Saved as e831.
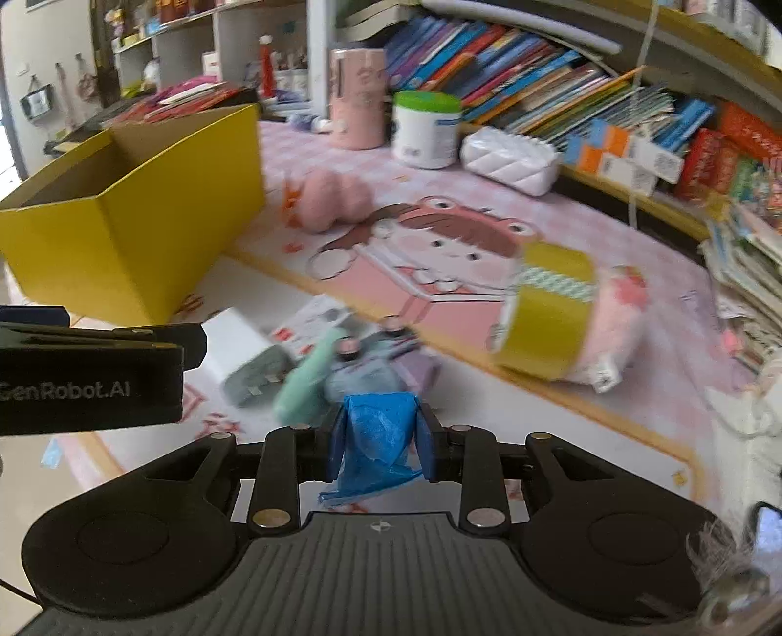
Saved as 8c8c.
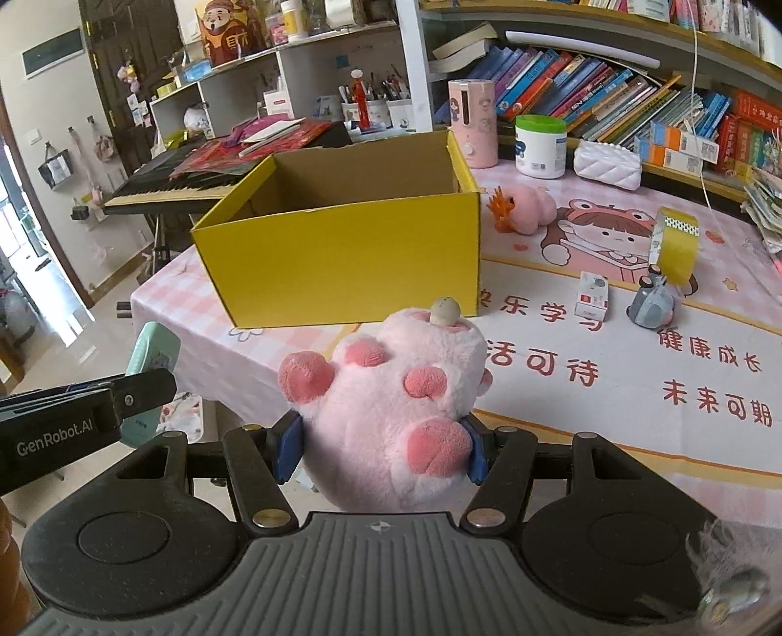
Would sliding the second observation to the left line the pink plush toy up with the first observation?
yes
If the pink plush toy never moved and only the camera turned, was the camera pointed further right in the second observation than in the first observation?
no
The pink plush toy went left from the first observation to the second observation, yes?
no
